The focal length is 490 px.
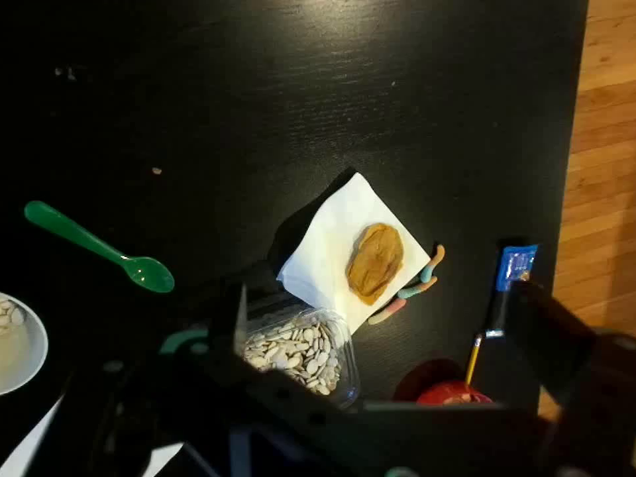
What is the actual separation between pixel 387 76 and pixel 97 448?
487 millimetres

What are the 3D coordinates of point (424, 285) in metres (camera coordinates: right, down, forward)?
(0.135, 0.060, 0.627)

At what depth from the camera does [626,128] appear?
5.185ft

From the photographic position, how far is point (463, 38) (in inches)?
20.53

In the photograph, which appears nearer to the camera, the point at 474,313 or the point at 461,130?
the point at 461,130

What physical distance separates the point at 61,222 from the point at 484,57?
18.51 inches

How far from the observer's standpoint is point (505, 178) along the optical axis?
0.612 meters

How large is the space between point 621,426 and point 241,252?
46.8 cm

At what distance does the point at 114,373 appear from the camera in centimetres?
10.2

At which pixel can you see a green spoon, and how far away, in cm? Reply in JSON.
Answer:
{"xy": [91, 241], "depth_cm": 47.3}

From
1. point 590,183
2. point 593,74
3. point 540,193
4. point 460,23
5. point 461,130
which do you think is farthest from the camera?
point 590,183

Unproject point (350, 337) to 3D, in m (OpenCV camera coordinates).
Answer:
(0.041, 0.127, 0.628)

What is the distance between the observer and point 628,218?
1748 millimetres

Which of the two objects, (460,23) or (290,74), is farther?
(460,23)

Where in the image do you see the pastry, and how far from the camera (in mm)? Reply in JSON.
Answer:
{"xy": [375, 263], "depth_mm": 580}

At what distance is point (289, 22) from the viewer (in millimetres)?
457

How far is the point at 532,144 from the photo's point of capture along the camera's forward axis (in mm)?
604

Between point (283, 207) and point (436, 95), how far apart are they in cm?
20.5

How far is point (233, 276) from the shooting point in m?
0.541
